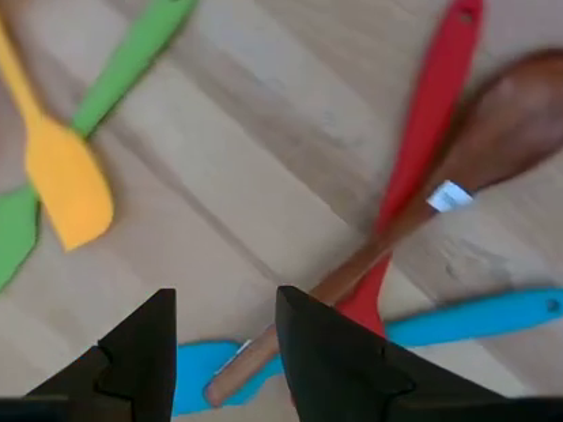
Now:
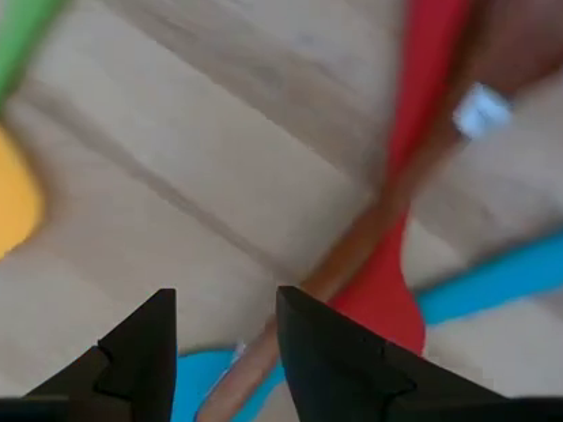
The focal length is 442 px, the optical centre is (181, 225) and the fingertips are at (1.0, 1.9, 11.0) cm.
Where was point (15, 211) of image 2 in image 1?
[90, 216]
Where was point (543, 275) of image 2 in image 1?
[487, 324]
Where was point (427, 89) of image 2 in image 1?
[413, 171]
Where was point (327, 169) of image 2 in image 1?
[332, 218]
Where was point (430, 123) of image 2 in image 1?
[415, 193]
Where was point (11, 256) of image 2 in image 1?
[82, 249]
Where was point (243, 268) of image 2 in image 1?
[256, 283]
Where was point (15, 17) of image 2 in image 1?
[114, 76]
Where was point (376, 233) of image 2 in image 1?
[363, 268]
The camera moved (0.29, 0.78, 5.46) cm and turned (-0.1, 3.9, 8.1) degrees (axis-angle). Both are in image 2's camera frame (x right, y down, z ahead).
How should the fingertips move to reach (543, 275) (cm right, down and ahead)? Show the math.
In image 1: (487, 324)
Lens distortion: small
With the camera's turn undone = (487, 324) rotated by (0.1, -3.9, -8.1) degrees = (455, 279)
Disparity in x = 455 - 543 = -88 px
Pixels from centre = 455 - 181 = 274 px
Depth = (focal length · move right - pixels from centre · move ahead) / disparity = (442 · 0.29 - 274 · 5.46) / (-88) = (128.18 - 1496.04) / (-88) = -1367.86 / (-88) = 15.5 cm
Right of the camera = (x - centre x) · depth / focal length = (543 - 181) · 15.5 / 442 = 12.7 cm
Down from the camera = (y - centre y) · depth / focal length = (275 - 225) · 15.5 / 442 = 1.8 cm
From the fingertips = (right, down, depth) - fingertips = (12.7, 1.8, 15.5) - (1.0, 1.9, 11.0) = (11.7, -0.1, 4.5) cm
Would closing now pinch that exact spot? no
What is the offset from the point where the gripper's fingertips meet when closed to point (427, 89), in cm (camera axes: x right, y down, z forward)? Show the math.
In image 1: (413, 171)
Lens distortion: small
With the camera's turn undone = (413, 171) rotated by (0.1, -3.9, -8.1) degrees = (367, 143)
Disparity in x = 367 - 427 = -60 px
Pixels from centre = 367 - 181 = 186 px
Depth = (focal length · move right - pixels from centre · move ahead) / disparity = (442 · 0.29 - 186 · 5.46) / (-60) = (128.18 - 1015.56) / (-60) = -887.38 / (-60) = 14.8 cm
Right of the camera = (x - centre x) · depth / focal length = (427 - 181) · 14.8 / 442 = 8.2 cm
Down from the camera = (y - centre y) · depth / focal length = (89 - 225) · 14.8 / 442 = -4.6 cm
From the fingertips = (right, down, depth) - fingertips = (8.2, -4.6, 14.8) - (1.0, 1.9, 11.0) = (7.2, -6.5, 3.8) cm
Would closing now pinch that exact spot? no
